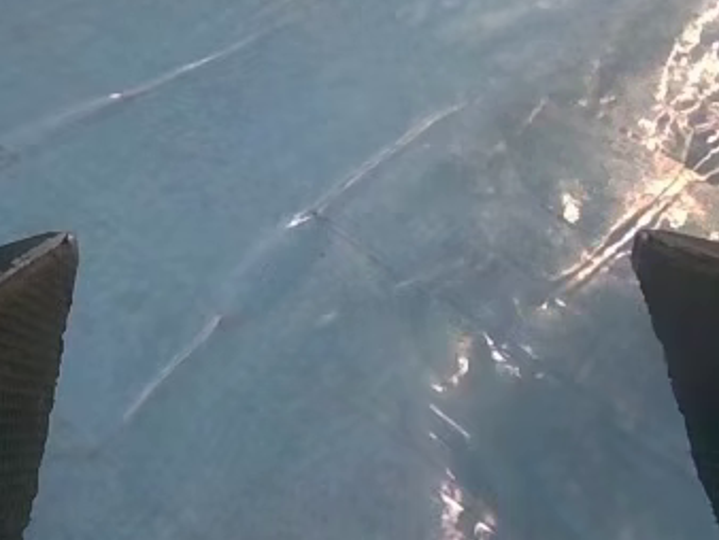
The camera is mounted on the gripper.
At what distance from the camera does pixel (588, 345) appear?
19.4 cm or so.
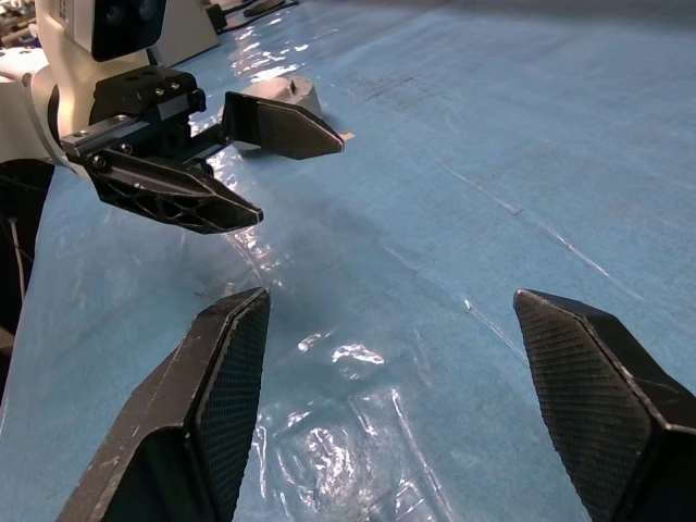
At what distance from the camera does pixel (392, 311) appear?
21.0 cm or so.
